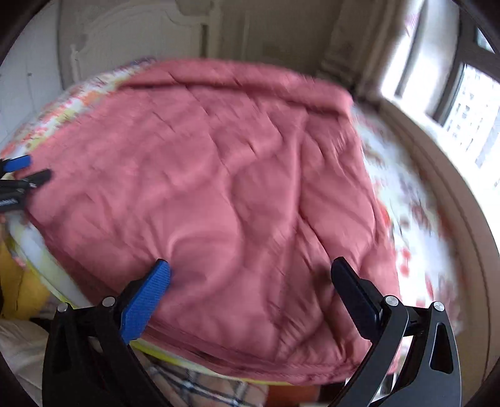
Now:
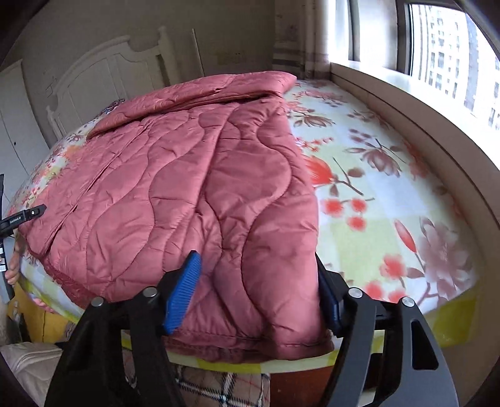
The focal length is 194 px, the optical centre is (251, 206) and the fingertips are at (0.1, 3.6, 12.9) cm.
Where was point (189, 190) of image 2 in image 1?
[287, 206]
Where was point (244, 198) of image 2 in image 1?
[348, 234]
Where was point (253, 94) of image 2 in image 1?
[323, 108]
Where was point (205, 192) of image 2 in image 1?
[307, 215]
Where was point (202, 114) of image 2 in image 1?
[273, 111]
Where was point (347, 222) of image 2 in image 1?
[400, 267]
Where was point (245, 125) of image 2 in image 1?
[326, 145]
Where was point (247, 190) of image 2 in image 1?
[350, 226]
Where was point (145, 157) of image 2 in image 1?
[211, 140]
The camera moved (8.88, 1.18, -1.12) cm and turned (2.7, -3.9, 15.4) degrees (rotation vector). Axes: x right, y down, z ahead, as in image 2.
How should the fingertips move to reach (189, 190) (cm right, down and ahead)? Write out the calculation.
In image 1: (287, 206)
Lens distortion: small
Without the rotation = (287, 206) rotated by (-2.7, 3.9, -15.4) degrees = (301, 204)
Parallax in x = 301 - 189 = 112 px
Pixels from centre = 301 - 251 = 50 px
Depth = (focal length × move right - pixels from centre × move ahead) / parallax = (194 × 8.88 - 50 × (-1.12)) / 112 = (1722.72 - (-56)) / 112 = 1778.72 / 112 = 15.9 cm
Right of the camera ≈ -5.3 cm
Down from the camera ≈ -1.4 cm
Offset = (right, down, depth) - fingertips = (-5.3, -1.4, 15.9) - (0.1, 3.6, 12.9) = (-5.4, -5.0, 3.0) cm
Between the fingers? no
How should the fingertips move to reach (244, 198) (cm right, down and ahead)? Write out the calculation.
In image 1: (348, 234)
Lens distortion: significant, but it mostly cancels in the depth
Without the rotation = (348, 234) rotated by (-2.7, 3.9, -15.4) degrees = (371, 215)
Parallax in x = 371 - 244 = 127 px
Pixels from centre = 371 - 251 = 120 px
Depth = (focal length × move right - pixels from centre × move ahead) / parallax = (194 × 8.88 - 120 × (-1.12)) / 127 = (1722.72 - (-134.4)) / 127 = 1857.12 / 127 = 14.6 cm
Right of the camera = (x - centre x) × depth / focal length = (244 - 251) × 14.6 / 194 = -0.5 cm
Down from the camera = (y - centre y) × depth / focal length = (198 - 206) × 14.6 / 194 = -0.6 cm
Offset = (right, down, depth) - fingertips = (-0.5, -0.6, 14.6) - (0.1, 3.6, 12.9) = (-0.6, -4.2, 1.7) cm
Between the fingers? no
